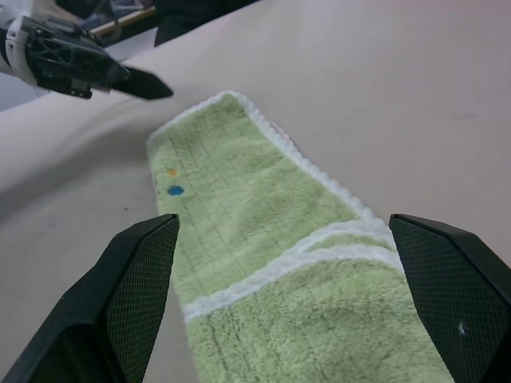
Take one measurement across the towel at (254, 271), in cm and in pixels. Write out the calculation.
Actual size ≈ 12.4 cm
Edge pixels: (180, 302), (380, 219)
Apparent size = √((380 − 180)² + (302 − 219)²) = 217 px
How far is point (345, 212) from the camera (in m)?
0.196
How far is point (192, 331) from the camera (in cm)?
16.0
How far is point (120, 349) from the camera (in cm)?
6.1
